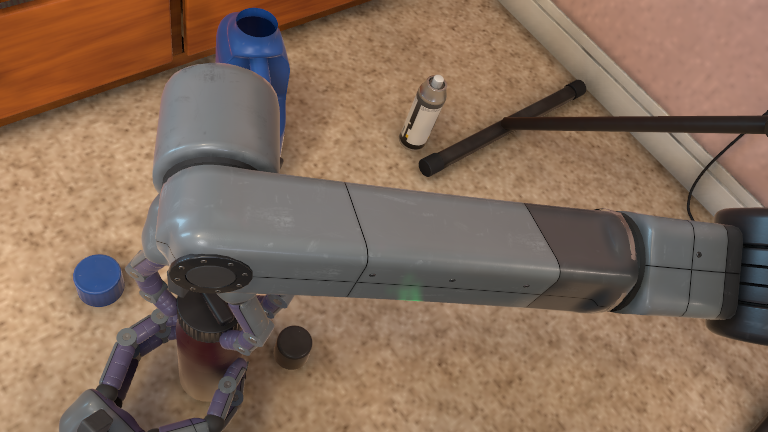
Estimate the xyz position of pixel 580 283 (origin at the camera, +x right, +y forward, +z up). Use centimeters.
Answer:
(13.2, 44.3, -4.5)

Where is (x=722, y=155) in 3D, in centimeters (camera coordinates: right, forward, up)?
(58.4, 113.6, 10.4)

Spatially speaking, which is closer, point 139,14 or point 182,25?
point 139,14

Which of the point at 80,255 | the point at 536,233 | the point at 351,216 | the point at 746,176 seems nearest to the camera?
the point at 351,216

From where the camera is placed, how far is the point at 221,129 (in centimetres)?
39.4

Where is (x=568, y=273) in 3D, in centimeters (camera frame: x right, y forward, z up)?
(12.2, 43.5, -3.8)

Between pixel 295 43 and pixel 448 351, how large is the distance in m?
0.609

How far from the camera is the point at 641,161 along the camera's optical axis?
1221 mm

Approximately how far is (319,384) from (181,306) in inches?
11.21

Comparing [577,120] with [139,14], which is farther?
[577,120]

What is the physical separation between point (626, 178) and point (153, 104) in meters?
0.823

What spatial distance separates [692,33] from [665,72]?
0.281 feet

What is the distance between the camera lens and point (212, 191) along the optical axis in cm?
37.6

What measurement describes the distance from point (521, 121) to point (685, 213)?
352 mm

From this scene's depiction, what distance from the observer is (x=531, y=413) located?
2.990 ft

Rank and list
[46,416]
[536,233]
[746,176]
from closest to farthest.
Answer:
[536,233] → [46,416] → [746,176]

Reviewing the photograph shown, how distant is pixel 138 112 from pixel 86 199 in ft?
0.563

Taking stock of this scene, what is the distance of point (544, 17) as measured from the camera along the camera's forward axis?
50.89 inches

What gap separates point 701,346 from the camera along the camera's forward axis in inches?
40.77

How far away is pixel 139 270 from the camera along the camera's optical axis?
58.2cm

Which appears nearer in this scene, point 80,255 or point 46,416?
point 46,416

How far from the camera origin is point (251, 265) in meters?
0.381

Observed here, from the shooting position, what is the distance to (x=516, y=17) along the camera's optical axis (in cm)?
134.9
